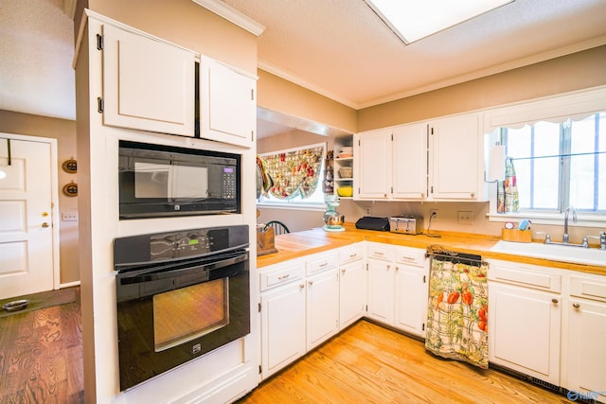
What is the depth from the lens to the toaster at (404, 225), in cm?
285.5
